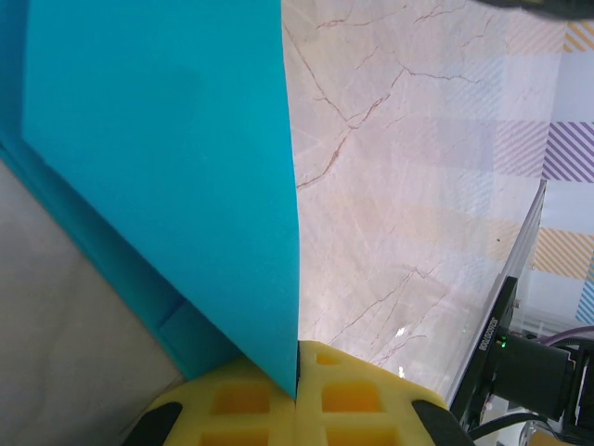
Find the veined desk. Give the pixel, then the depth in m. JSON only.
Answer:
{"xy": [418, 186], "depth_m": 0.147}

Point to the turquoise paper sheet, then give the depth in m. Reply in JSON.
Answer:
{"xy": [158, 158], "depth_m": 0.054}

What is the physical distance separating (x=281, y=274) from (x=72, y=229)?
0.121 feet

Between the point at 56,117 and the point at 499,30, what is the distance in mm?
226

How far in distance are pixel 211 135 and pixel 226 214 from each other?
0.044 feet

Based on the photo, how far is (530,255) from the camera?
1.813 ft

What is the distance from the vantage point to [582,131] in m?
0.485

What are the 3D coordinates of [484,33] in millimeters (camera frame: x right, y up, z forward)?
(94, 93, 176)

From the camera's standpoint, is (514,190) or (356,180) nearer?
(356,180)

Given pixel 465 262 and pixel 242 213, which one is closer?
pixel 242 213

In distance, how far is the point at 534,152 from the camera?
0.379 metres

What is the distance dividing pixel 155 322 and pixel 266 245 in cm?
2.4

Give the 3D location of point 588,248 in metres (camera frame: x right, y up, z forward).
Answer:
(0.459, -0.038, 0.557)

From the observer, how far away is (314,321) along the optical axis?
105 millimetres

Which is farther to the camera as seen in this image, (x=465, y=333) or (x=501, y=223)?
(x=501, y=223)

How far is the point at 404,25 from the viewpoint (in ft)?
0.368

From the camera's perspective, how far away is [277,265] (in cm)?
7.1

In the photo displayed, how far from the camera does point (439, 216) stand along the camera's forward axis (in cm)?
17.5

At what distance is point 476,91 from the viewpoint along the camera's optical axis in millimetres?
184
